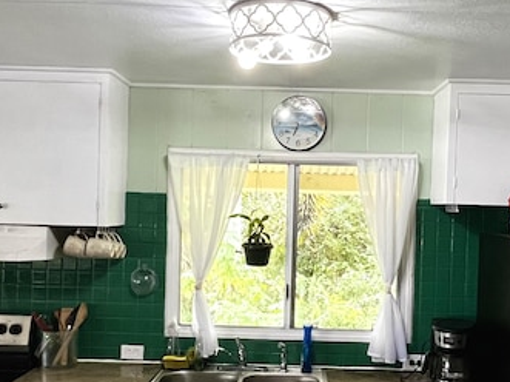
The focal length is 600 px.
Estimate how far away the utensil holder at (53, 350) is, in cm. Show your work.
Edge pixels: (38, 349), (76, 349)
Real size ≈ 18.0 cm
Size in the image = 76 − 38 = 38 px
Distance from the camera = focal length × real size / size in the image = 600 × 18.0 / 38 = 284.2 cm
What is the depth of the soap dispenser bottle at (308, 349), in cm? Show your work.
Edge pixels: (307, 325), (307, 373)
Real size ≈ 23.5 cm
Size in the image = 373 − 325 = 48 px
Distance from the camera = focal length × real size / size in the image = 600 × 23.5 / 48 = 293.8 cm
